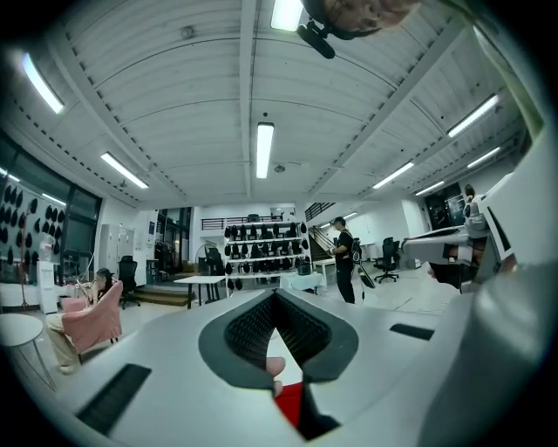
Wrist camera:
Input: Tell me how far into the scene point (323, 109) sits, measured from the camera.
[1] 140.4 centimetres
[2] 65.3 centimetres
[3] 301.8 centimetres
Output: [1] 140.4 centimetres
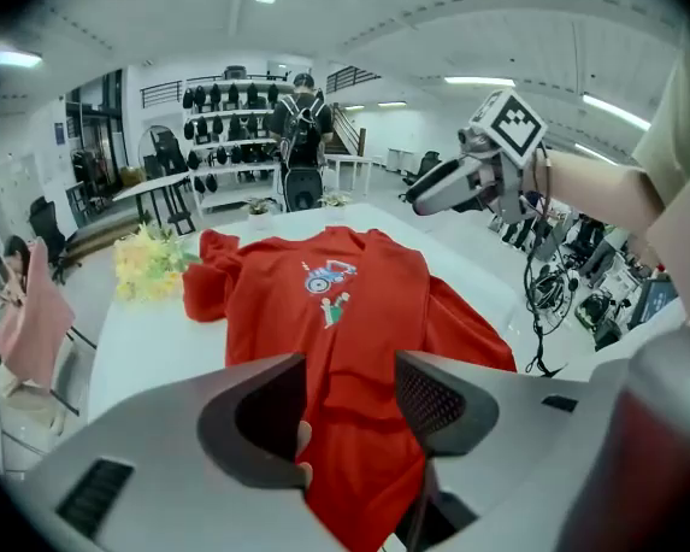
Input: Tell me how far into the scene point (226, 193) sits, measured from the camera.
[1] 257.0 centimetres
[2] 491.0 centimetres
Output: [1] 257.0 centimetres
